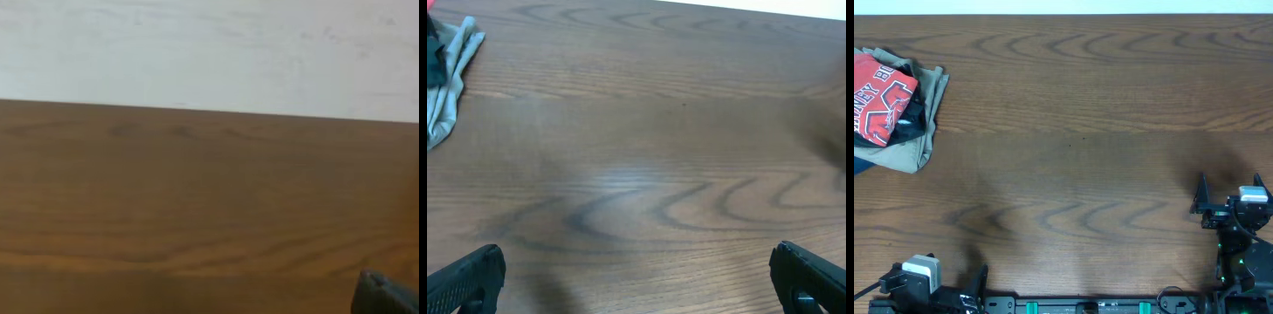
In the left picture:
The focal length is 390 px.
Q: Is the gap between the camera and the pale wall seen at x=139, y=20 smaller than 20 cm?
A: No
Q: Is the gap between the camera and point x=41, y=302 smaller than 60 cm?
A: Yes
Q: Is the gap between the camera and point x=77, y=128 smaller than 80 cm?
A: Yes
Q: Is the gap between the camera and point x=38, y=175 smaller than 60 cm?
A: Yes
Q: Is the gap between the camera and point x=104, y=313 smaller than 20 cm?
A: No
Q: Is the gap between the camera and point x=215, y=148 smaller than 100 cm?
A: Yes
